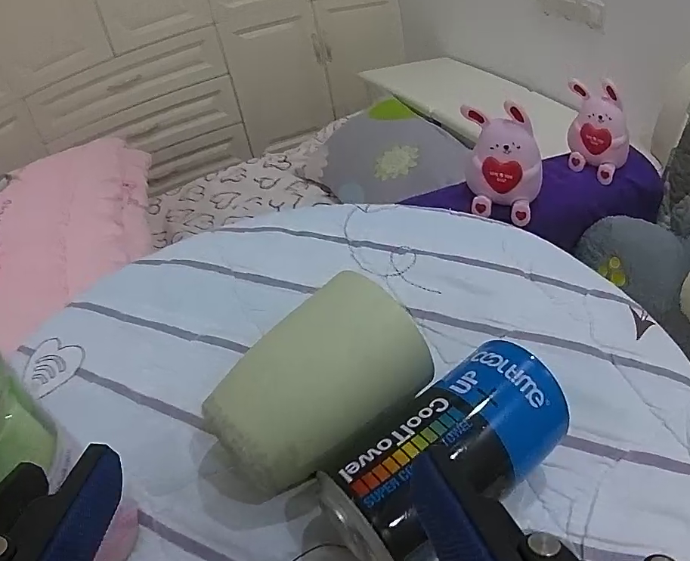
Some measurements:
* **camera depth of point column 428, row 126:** 46.3 in
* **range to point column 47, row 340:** 12.9 in
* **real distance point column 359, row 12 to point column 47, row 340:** 73.5 in
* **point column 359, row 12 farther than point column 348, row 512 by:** 62.0 in
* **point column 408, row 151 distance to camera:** 42.7 in
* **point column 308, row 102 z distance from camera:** 74.2 in
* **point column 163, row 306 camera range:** 13.5 in
